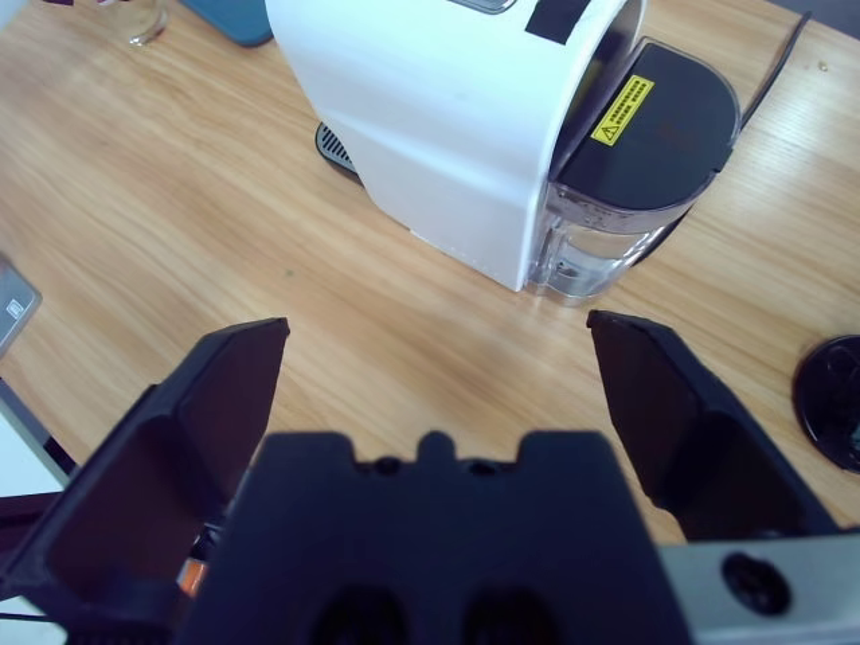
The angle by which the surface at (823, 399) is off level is 10 degrees.
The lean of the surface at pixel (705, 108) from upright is 89 degrees.
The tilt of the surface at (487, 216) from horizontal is 90 degrees.
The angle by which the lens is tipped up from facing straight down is 18 degrees.
